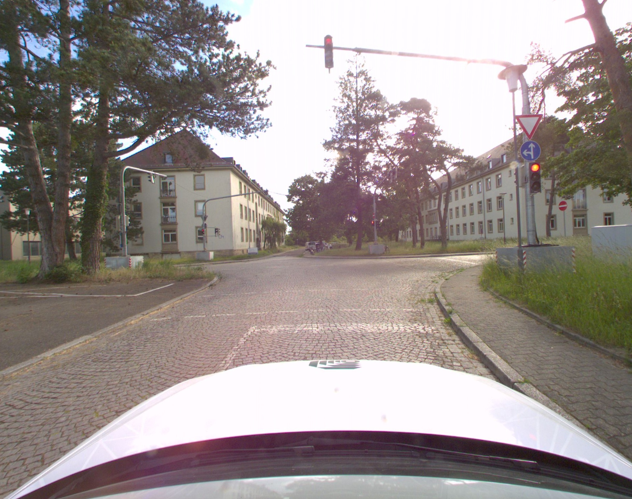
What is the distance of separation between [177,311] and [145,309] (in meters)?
1.03

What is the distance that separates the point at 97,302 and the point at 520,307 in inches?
422

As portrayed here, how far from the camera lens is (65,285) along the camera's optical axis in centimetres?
1297

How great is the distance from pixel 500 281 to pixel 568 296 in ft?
8.80

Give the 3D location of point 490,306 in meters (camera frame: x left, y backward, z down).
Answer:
(-3.67, -6.36, 1.17)

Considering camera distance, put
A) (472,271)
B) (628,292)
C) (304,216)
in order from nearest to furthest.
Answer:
(628,292) < (472,271) < (304,216)

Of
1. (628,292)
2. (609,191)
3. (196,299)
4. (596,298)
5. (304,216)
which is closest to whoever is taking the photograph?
(628,292)

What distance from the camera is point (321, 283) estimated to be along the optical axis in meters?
11.4

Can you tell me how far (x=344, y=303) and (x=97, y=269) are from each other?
1362 cm

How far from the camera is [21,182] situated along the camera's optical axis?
3244 cm

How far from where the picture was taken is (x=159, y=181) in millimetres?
41821

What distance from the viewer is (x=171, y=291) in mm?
11174

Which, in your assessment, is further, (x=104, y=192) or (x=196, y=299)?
(x=104, y=192)

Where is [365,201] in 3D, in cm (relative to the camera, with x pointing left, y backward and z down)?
(-555, -3431, -528)

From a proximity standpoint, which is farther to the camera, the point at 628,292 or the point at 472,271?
the point at 472,271

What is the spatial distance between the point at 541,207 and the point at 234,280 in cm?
4508

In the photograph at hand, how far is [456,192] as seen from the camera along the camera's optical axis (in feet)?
204

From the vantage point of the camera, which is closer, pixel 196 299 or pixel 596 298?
pixel 596 298

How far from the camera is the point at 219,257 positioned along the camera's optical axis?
3456 centimetres

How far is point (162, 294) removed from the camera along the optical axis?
414 inches

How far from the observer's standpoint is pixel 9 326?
22.1 feet

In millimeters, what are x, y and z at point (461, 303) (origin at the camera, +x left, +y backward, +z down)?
(-3261, -6850, 1182)

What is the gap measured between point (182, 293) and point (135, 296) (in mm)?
1376
